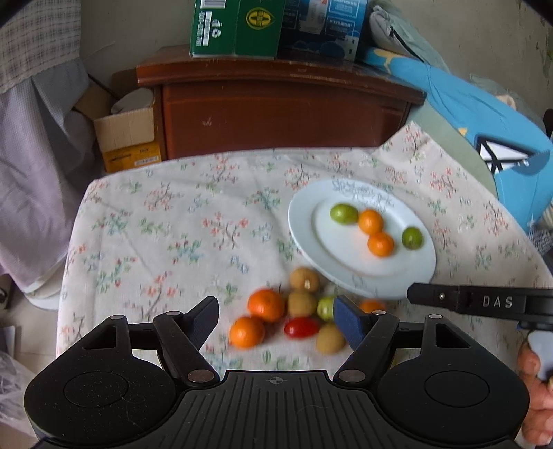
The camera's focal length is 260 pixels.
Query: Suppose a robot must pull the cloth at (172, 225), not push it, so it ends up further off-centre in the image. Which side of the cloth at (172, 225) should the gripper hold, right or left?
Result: left
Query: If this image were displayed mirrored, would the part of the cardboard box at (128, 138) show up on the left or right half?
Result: right
